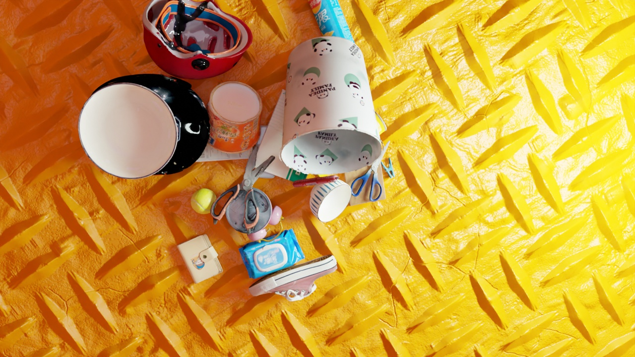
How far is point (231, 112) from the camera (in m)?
1.024
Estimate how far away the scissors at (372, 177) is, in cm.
118.6
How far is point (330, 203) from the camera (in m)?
1.136
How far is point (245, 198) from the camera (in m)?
1.121
